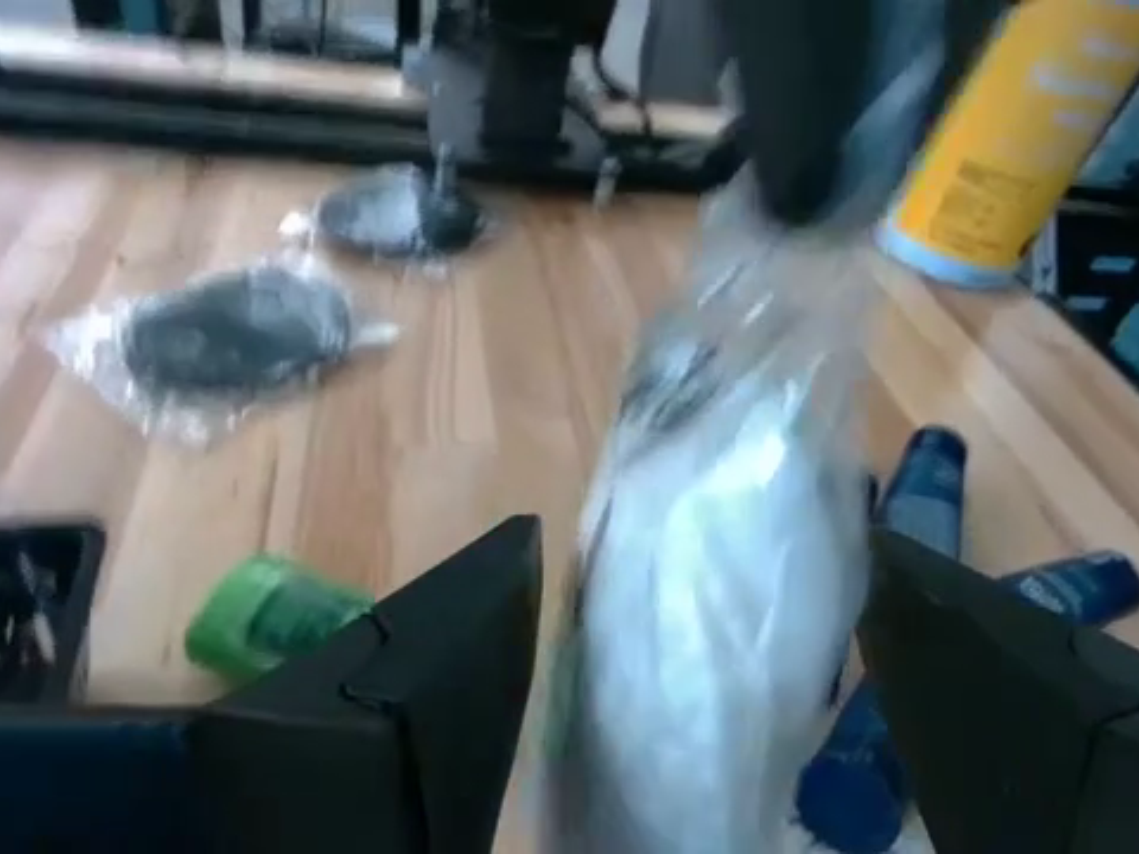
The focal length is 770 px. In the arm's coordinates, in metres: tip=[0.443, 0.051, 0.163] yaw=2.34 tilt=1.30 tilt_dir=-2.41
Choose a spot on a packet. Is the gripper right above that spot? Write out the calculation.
Packet: pixel (717, 570)
Going straight down, the gripper lands at: (697, 566)
Offset right in the picture ≈ -0.007 m (measured parallel to the ground, though from here the point appears right of the landing spot)
Offset up in the picture ≈ -0.030 m
Picture right, in the arm's axes = (cos(yaw), sin(yaw)) = (cos(2.34), sin(2.34)) = (-0.696, 0.718)
Picture up, in the arm's axes = (-sin(yaw), cos(yaw)) = (-0.718, -0.696)
Move = offset right * picture right + offset up * picture up = -0.007 * (-0.696, 0.718) + (-0.030) * (-0.718, -0.696) = (0.026, 0.016) m
New position = tip + move = (0.443, 0.051) + (0.026, 0.016) = (0.469, 0.067) m
Distance to move = sqrt(0.026^2 + 0.016^2) = 0.031 m
Lined up (within 0.02 m)? 0.031 >= 0.02, so no
